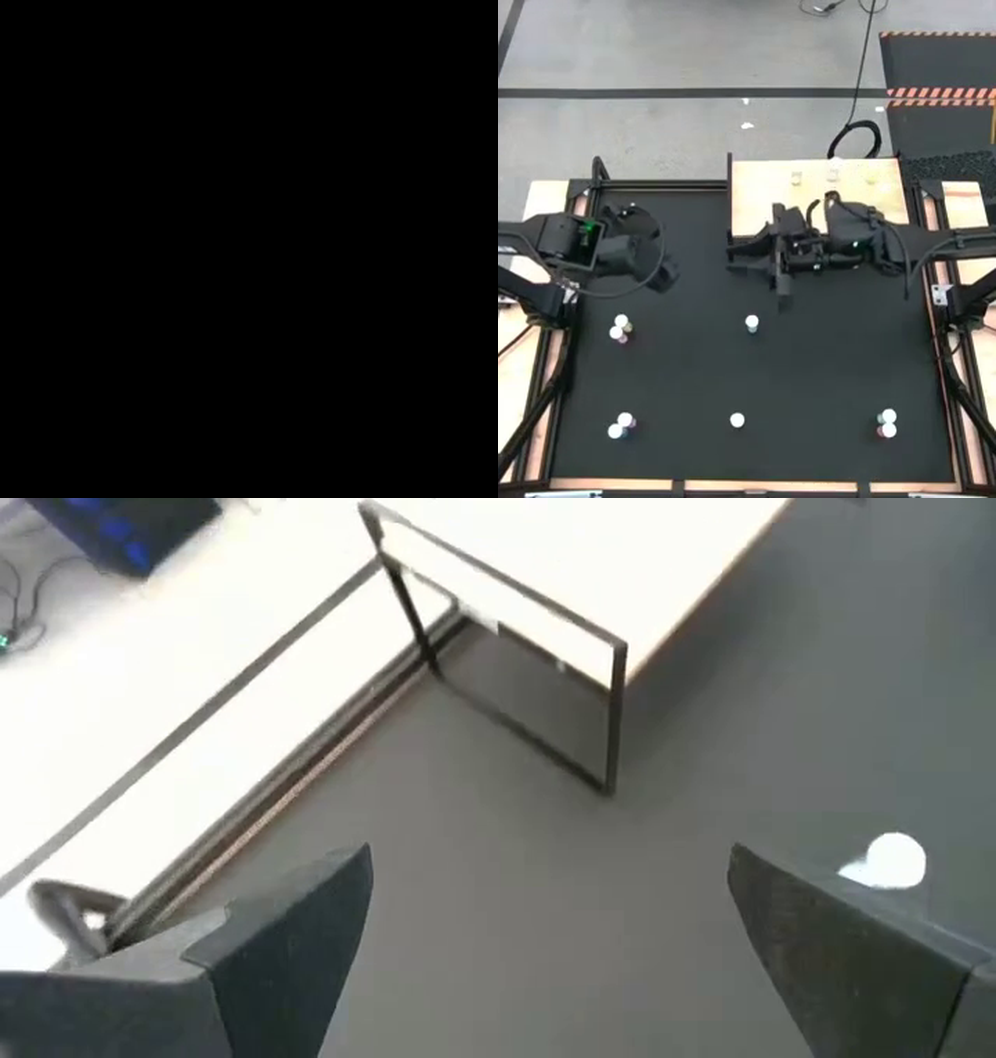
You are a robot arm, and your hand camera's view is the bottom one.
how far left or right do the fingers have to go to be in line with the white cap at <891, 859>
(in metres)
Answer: Right: 0.215 meters
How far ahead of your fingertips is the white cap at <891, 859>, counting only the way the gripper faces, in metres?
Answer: 0.160 meters
